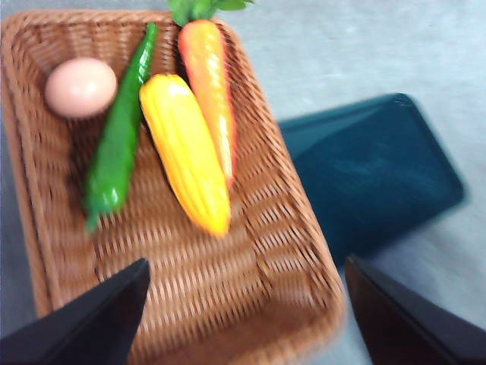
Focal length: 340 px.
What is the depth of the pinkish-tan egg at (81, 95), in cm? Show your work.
Real span ≈ 4.8 cm
Edges: (81, 58), (81, 119)
Span in the image = 119 - 58 = 61 px
Depth = focal length · real span / span in the image = 340 · 4.8 / 61 = 26.8 cm
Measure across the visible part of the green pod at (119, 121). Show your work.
Real span ≈ 15.6 cm
Edges: (98, 226), (134, 52)
Span in the image = √((134 - 98)² + (226 - 52)²) = 178 px
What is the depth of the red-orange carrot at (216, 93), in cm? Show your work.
Real span ≈ 11.8 cm
Edges: (194, 21), (235, 152)
Span in the image = √((235 - 194)² + (152 - 21)²) = 137 px
Depth = focal length · real span / span in the image = 340 · 11.8 / 137 = 29.3 cm
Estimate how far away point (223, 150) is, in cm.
30.1
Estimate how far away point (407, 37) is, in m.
0.537
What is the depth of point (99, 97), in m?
0.287
